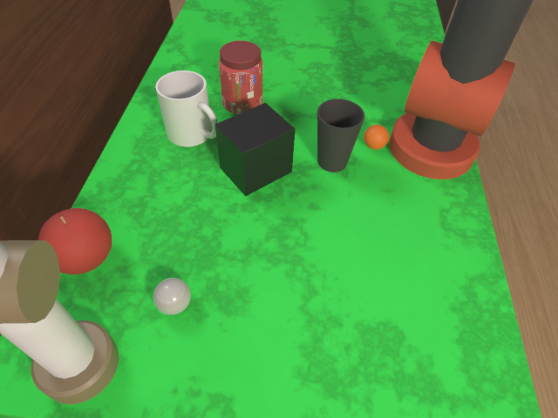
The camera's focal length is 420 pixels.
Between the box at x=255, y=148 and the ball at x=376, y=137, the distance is twenty-one centimetres.
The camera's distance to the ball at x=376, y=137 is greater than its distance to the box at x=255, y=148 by ten centimetres.
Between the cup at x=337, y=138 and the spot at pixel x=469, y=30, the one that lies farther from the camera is the cup at x=337, y=138.
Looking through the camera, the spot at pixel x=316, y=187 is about sixty-three centimetres away.
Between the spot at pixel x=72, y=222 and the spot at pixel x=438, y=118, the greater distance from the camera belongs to the spot at pixel x=438, y=118.
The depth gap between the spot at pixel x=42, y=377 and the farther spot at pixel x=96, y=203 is eighteen centimetres.
